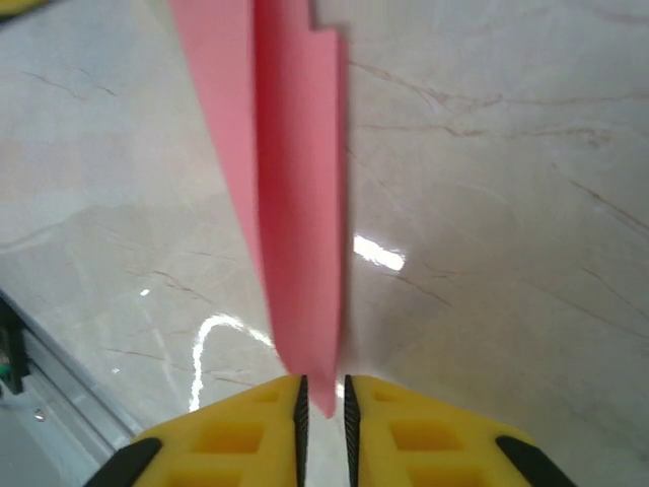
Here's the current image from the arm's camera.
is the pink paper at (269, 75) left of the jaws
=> yes
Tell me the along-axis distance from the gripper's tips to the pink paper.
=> 3.9 centimetres
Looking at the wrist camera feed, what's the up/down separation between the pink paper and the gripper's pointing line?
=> up: 6.7 centimetres
